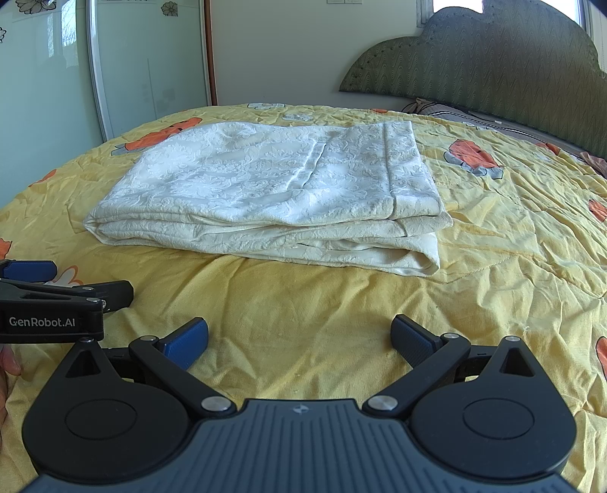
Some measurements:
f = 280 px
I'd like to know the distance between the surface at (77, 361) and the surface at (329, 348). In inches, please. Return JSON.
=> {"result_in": 4.4}
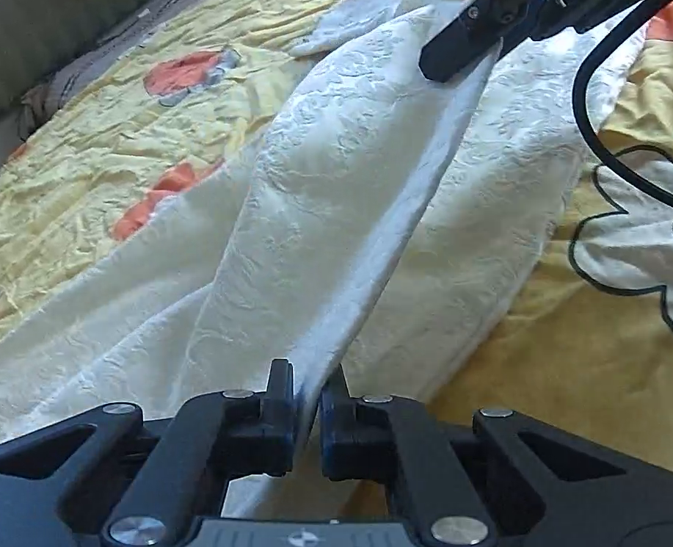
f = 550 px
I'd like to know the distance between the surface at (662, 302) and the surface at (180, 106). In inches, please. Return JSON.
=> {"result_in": 17.5}
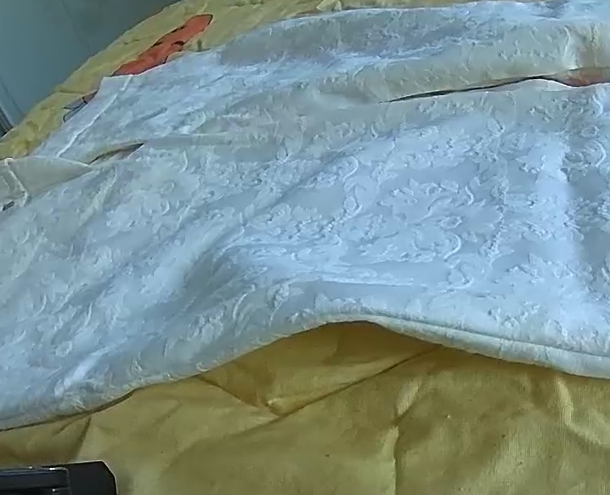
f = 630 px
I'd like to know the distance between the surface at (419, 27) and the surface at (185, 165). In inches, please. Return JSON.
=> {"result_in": 6.6}
